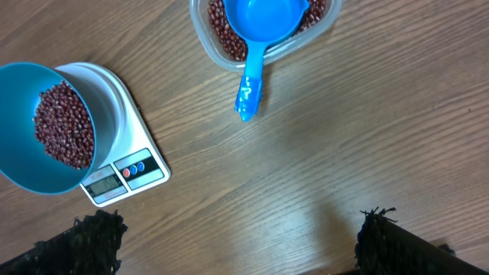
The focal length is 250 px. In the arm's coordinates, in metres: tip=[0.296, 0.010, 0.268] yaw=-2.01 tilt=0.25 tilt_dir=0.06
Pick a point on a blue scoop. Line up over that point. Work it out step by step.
Blue scoop: at (263, 20)
Going straight down, the gripper lands at: (266, 120)
Gap right in the picture ≈ -0.004 m
Gap up in the picture ≈ 0.128 m
Picture right, in the arm's axes = (cos(yaw), sin(yaw)) = (cos(-2.01), sin(-2.01)) = (-0.425, -0.905)
Picture up, in the arm's axes = (-sin(yaw), cos(yaw)) = (0.905, -0.425)
Move = gap right × picture right + gap up × picture up = -0.004 × (-0.425, -0.905) + 0.128 × (0.905, -0.425) = (0.118, -0.051) m
Target = tip + move = (0.296, 0.010) + (0.118, -0.051) = (0.414, -0.041) m
Length of the move = √(0.118² + (-0.051)²) = 0.129 m
Already lined up (within 0.02 m)? 0.129 ≥ 0.02, so no
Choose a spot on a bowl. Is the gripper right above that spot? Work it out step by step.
Bowl: at (40, 174)
Going straight down, the gripper lands at: (266, 120)
Gap right in the picture ≈ -0.312 m
Gap up in the picture ≈ -0.072 m
Picture right, in the arm's axes = (cos(yaw), sin(yaw)) = (cos(-2.01), sin(-2.01)) = (-0.425, -0.905)
Picture up, in the arm's axes = (-sin(yaw), cos(yaw)) = (0.905, -0.425)
Move = gap right × picture right + gap up × picture up = -0.312 × (-0.425, -0.905) + (-0.072) × (0.905, -0.425) = (0.067, 0.313) m
Target = tip + move = (0.296, 0.010) + (0.067, 0.313) = (0.363, 0.323) m
Length of the move = √(0.067² + 0.313²) = 0.320 m
Lined up (within 0.02 m)? 0.320 ≥ 0.02, so no
